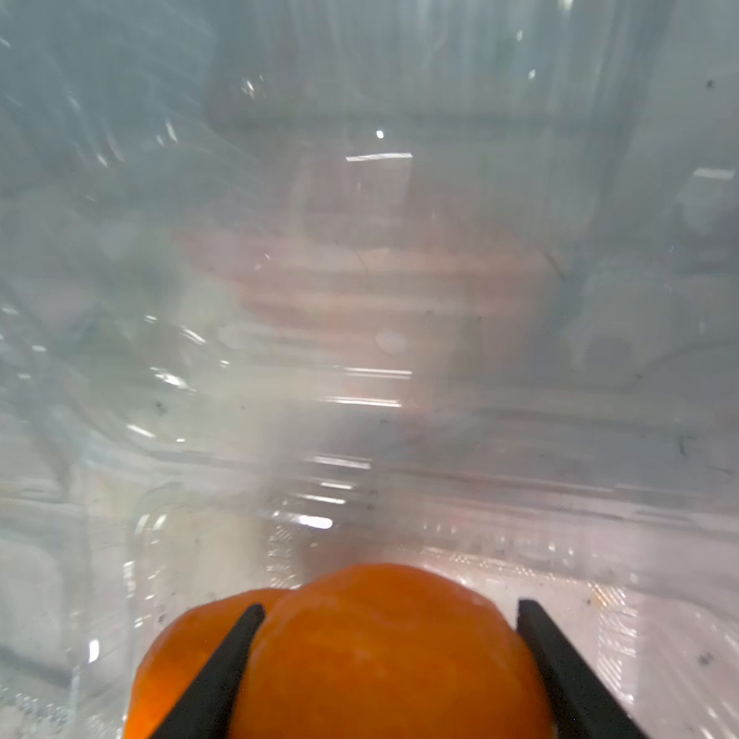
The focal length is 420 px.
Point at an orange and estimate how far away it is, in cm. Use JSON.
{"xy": [457, 681], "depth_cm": 6.6}
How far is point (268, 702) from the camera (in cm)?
6.6
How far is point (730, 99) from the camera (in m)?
0.131
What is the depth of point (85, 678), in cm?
20.0
